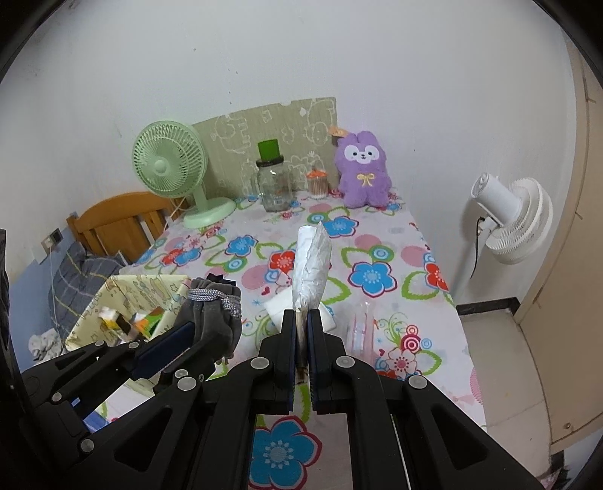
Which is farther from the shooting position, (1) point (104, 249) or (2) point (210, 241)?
(1) point (104, 249)

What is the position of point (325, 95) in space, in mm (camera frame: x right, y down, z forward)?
(72, -445, 520)

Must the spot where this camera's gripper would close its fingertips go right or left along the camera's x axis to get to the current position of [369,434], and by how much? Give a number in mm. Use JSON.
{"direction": "right", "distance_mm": 17}

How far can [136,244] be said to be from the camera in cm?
89.2

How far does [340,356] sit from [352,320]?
0.758 feet

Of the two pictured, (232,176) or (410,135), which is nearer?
(410,135)

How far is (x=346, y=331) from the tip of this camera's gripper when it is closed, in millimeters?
184

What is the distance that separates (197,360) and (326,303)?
9.73 inches

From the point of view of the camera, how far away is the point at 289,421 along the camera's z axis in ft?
0.677

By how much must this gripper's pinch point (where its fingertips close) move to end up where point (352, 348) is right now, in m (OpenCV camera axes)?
(0.064, 0.075, 0.138)

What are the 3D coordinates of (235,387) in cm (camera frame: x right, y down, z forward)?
(-2.1, 4.2, 6.5)

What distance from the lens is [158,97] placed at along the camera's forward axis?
52.3cm

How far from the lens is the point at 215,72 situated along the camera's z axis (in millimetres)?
485

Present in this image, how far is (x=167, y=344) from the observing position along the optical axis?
4.62 inches

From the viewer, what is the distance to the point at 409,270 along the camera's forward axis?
14.31 inches

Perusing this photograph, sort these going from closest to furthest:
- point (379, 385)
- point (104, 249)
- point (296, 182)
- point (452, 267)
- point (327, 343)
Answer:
point (379, 385), point (327, 343), point (296, 182), point (452, 267), point (104, 249)

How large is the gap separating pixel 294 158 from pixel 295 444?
0.676 m

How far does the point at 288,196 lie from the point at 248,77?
0.380 meters

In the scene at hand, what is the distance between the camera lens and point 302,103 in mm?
542

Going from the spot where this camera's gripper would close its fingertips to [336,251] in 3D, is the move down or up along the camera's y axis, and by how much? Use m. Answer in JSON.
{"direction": "up", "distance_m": 0.050}

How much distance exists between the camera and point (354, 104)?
1.727 ft

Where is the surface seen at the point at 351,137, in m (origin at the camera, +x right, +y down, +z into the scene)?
(0.139, -0.326, 0.558)

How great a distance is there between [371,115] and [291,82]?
0.239 metres

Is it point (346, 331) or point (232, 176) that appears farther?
point (232, 176)

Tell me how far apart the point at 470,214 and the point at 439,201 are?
0.151 m

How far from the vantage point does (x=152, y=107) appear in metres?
0.545

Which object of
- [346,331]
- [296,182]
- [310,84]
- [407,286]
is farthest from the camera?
[296,182]
